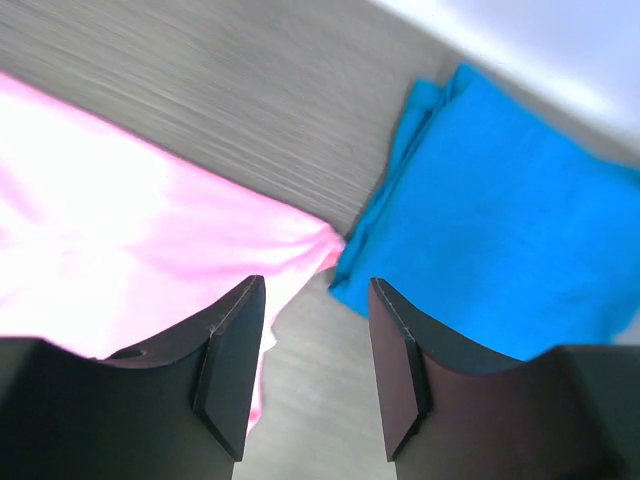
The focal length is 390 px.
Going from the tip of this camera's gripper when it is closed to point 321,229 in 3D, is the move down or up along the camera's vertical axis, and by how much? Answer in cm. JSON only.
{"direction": "up", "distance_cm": 2.6}

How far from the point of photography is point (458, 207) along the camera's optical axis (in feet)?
0.958

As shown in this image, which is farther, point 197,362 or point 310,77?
point 310,77

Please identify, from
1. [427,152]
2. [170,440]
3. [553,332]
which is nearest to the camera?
[170,440]

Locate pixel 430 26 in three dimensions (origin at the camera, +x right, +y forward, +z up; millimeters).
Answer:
(86, 306, 168)

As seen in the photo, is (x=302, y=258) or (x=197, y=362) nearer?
(x=197, y=362)

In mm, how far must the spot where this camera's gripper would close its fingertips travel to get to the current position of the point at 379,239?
144

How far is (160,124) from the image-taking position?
29.6 cm

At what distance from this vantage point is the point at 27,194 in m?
0.291

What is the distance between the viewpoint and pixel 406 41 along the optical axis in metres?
0.306

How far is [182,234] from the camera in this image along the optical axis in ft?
0.996

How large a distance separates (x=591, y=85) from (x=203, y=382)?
0.360 meters

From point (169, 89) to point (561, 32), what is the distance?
282mm

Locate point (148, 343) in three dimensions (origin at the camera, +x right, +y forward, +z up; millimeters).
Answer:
(-37, 82, -22)

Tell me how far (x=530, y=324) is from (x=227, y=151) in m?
0.274

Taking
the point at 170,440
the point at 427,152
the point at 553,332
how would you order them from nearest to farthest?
the point at 170,440 → the point at 427,152 → the point at 553,332

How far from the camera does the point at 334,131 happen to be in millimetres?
307

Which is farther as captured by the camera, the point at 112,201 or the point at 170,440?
the point at 112,201

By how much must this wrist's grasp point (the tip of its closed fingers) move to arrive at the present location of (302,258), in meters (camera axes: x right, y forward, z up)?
(-0.012, 0.162, 0.003)

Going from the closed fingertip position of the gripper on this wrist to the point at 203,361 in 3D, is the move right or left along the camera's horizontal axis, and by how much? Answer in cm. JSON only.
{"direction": "left", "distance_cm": 2.0}

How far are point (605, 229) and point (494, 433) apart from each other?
0.332 metres

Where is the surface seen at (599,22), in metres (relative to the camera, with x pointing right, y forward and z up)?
(0.174, 0.243, 0.136)

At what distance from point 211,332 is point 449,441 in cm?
5.4

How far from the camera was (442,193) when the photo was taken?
0.945 ft

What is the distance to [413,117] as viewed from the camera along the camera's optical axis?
293mm

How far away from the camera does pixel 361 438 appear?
331 mm

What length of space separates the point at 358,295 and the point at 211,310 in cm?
19.1
